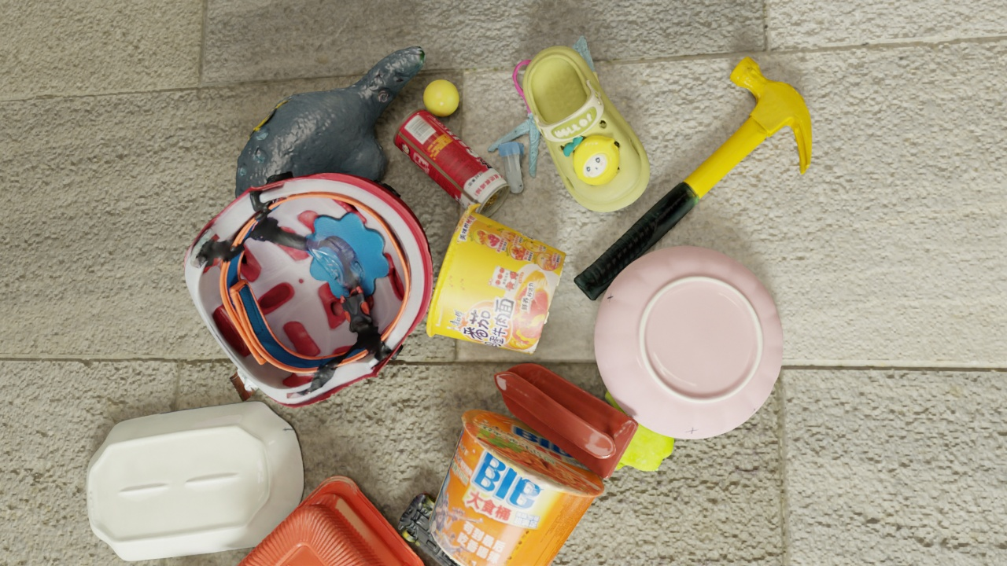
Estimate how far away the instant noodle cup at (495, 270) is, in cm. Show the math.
Edge pixels: (474, 204), (433, 336)
Physical size ≈ 13.9 cm
Apparent size = √((474 − 433)² + (336 − 204)²) = 138 px
Focal length ≈ 720 px
Distance = focal length × physical size / apparent size = 720 × 13.9 / 138 = 72.5 cm
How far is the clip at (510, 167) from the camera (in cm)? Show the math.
Edge pixels: (511, 141), (511, 193)
Physical size ≈ 5.7 cm
Apparent size = 193 − 141 = 52 px
Distance = focal length × physical size / apparent size = 720 × 5.7 / 52 = 78.9 cm
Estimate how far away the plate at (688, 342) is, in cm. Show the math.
Edge pixels: (688, 246), (688, 439)
Physical size ≈ 18.8 cm
Apparent size = 439 − 246 = 193 px
Distance = focal length × physical size / apparent size = 720 × 18.8 / 193 = 70.1 cm
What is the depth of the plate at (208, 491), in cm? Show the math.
Edge pixels: (86, 496), (303, 467)
Physical size ≈ 24.2 cm
Apparent size = √((303 − 86)² + (496 − 467)²) = 219 px
Distance = focal length × physical size / apparent size = 720 × 24.2 / 219 = 79.6 cm
